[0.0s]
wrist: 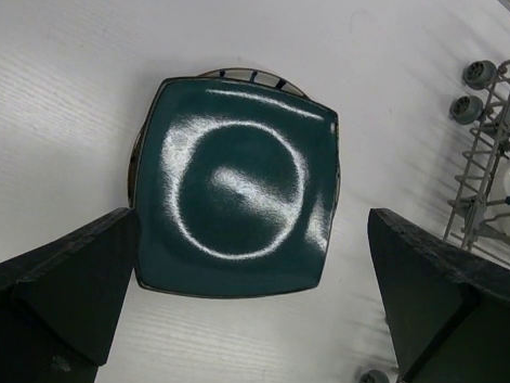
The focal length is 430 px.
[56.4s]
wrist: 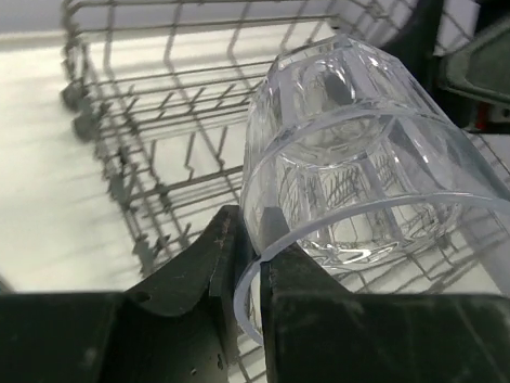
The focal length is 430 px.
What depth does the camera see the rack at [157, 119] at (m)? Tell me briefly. Estimated at 0.588 m.
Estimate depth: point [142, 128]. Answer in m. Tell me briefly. Estimated at 0.576 m.
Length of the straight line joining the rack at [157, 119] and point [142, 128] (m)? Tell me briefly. It's about 0.025 m.
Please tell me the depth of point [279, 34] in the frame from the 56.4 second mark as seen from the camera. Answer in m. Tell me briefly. Around 0.786 m.
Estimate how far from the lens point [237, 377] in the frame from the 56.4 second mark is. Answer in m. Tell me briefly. Point [237, 377] in the frame from the 56.4 second mark sits about 0.476 m away.
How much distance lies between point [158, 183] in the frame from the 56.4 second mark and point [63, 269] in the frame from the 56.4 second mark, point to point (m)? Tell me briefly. About 0.146 m apart.
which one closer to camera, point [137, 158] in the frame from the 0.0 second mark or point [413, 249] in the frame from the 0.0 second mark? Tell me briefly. Point [413, 249] in the frame from the 0.0 second mark, I think.
